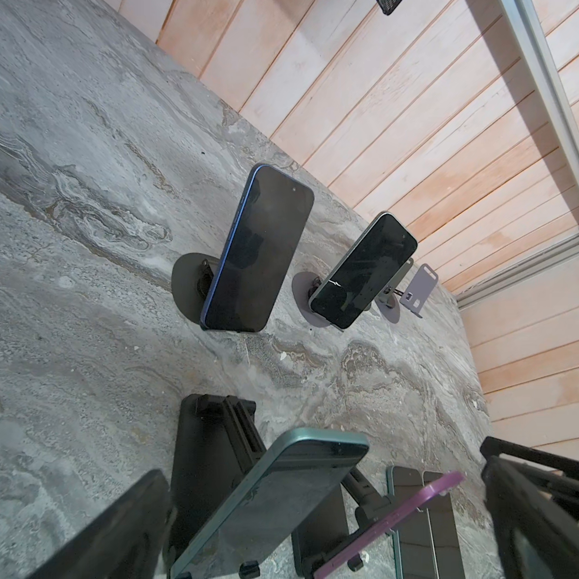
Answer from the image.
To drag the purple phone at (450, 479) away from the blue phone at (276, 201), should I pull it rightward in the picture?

yes

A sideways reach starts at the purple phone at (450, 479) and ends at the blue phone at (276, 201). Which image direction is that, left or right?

left

